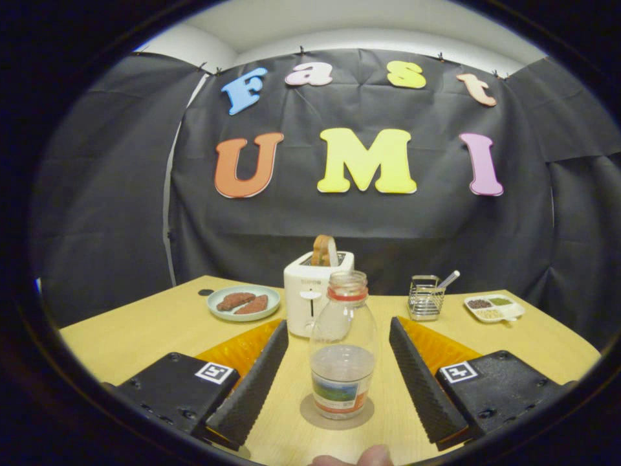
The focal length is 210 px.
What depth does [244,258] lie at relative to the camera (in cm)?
79.3

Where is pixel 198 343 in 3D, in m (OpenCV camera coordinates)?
(-0.242, 0.254, 0.338)

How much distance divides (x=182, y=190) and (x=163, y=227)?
0.227 m

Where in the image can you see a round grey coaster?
(338,423)

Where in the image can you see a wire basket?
(425, 298)

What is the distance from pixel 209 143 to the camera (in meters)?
0.881

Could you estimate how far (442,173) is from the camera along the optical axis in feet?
1.980

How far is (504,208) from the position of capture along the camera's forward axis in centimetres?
53.3

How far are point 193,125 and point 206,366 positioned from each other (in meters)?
1.273

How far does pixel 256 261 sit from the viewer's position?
776 millimetres

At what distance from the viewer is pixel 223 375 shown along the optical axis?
63 mm

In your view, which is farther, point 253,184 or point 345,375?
point 253,184

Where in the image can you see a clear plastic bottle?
(342, 345)

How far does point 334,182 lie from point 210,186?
553 millimetres

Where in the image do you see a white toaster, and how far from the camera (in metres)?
[314, 300], 0.349 metres

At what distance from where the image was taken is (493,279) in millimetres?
550

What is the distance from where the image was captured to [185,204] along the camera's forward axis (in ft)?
2.877

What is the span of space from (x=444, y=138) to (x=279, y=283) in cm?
88.4

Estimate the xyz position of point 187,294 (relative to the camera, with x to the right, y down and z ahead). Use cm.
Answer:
(-42.5, 22.9, 60.3)

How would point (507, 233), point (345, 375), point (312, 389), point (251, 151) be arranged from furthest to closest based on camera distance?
point (251, 151) → point (507, 233) → point (312, 389) → point (345, 375)

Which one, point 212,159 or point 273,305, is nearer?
point 273,305

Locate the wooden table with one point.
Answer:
(150, 325)

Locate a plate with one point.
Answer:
(243, 302)
